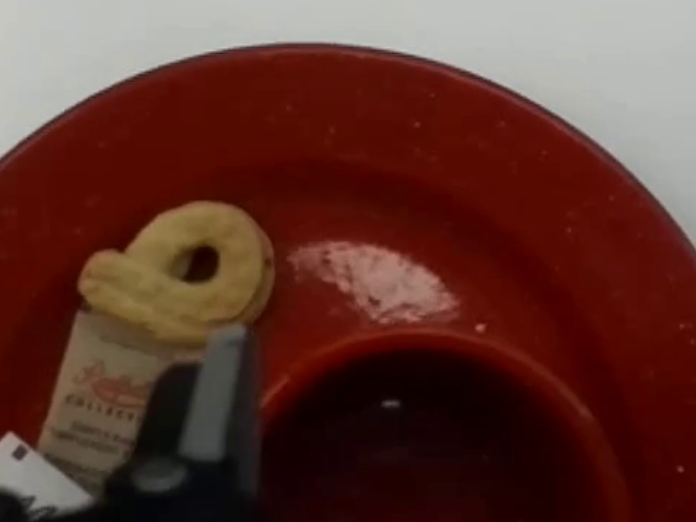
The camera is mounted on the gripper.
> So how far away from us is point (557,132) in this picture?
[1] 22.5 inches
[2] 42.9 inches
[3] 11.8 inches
3
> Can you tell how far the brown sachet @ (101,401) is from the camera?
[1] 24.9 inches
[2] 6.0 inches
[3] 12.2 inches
3
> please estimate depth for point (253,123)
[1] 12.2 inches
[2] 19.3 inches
1
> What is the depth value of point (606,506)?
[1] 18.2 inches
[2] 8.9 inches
2
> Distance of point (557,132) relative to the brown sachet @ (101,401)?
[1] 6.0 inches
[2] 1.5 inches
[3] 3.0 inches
1
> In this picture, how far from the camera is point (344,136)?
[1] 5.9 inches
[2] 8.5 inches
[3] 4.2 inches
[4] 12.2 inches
4
